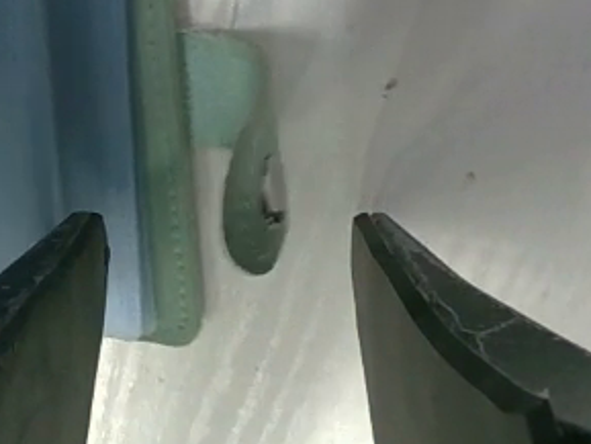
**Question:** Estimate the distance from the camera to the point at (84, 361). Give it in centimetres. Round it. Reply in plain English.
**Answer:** 13cm, roughly.

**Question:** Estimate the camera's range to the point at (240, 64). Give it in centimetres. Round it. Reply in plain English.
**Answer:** Approximately 15cm.

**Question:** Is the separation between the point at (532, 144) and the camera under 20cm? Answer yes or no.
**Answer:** yes

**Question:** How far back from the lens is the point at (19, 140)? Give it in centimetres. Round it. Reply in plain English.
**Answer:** I'd estimate 15cm.

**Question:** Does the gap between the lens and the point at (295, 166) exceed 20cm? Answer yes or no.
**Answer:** no

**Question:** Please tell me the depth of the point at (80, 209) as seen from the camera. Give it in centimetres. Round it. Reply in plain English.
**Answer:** That's 15cm.

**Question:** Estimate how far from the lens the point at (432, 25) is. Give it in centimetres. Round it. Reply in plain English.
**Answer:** 14cm or so.

